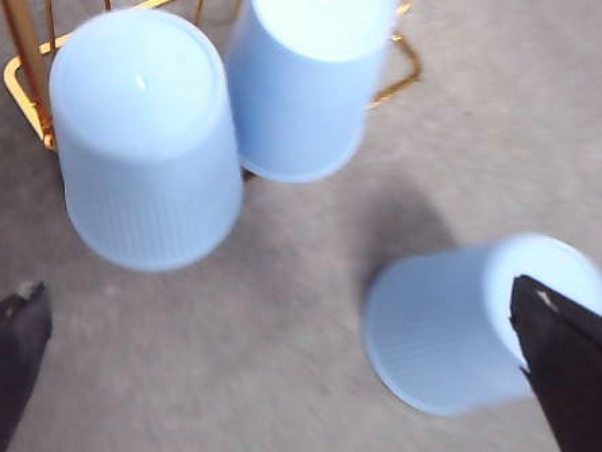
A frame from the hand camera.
remaining end effector advance to the cup at <139, 89>?
1) 7.1 inches
2) 3.6 inches
2) 3.6 inches

Identify whether the cup at <139, 89> is left or right of the gripper in the image.
1) left
2) right
1) left

need the TCP aimed at the cup at <139, 89>, camera frame up or down?
1) up
2) down
1) up

